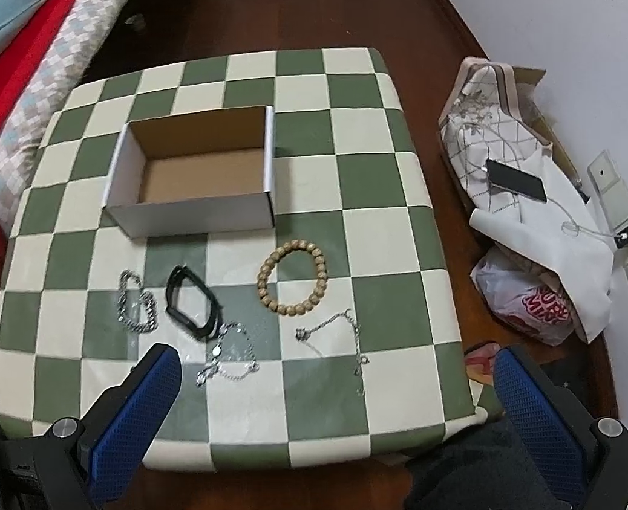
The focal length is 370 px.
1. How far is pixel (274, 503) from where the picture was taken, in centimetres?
63.4 centimetres
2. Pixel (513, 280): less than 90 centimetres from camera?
Yep
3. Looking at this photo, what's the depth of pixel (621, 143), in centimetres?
57.7 centimetres
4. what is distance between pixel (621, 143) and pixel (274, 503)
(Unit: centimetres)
105.6 centimetres
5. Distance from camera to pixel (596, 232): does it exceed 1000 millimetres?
Nope
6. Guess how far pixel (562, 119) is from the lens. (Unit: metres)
0.772 metres
